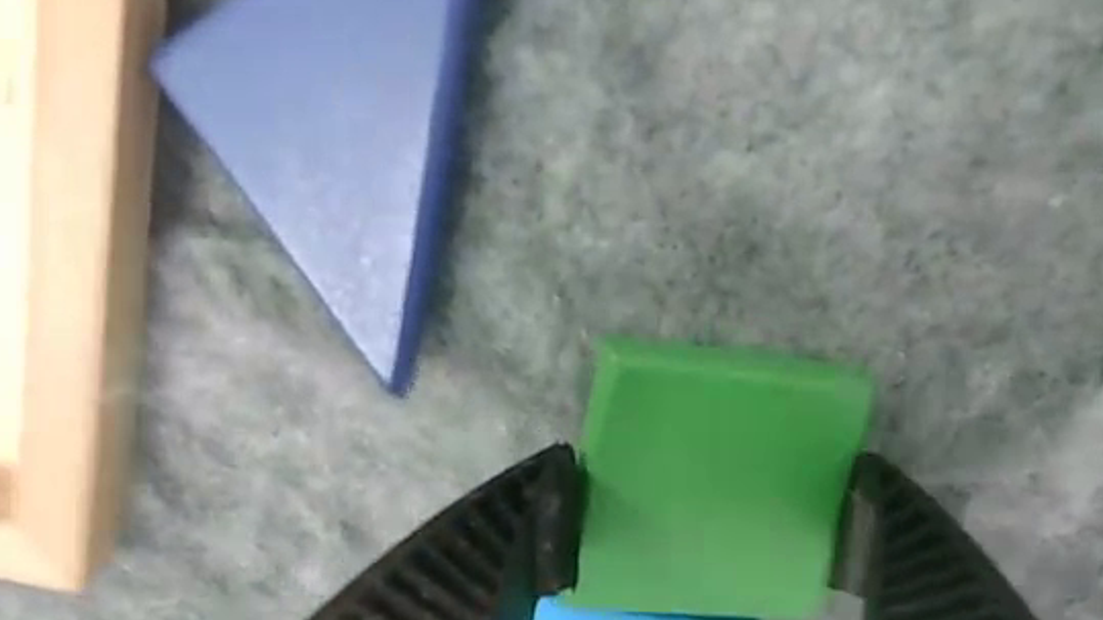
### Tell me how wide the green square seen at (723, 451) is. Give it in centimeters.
3.3 cm

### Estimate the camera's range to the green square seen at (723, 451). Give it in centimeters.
11.4 cm

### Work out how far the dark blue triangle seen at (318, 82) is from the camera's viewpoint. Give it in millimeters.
103 mm

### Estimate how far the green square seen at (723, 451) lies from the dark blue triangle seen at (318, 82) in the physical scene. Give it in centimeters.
6.3 cm

